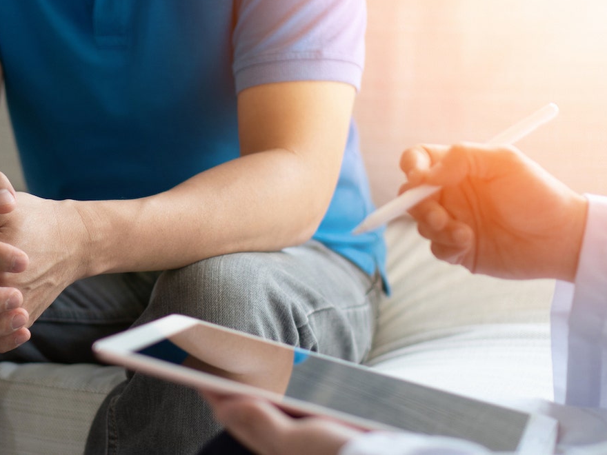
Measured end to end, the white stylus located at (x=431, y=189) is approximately six inches.
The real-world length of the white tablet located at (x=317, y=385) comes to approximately nine inches.
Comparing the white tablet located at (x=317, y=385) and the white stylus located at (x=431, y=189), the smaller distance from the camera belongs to the white tablet.
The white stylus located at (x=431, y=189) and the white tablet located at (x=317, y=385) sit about eight inches from each other.
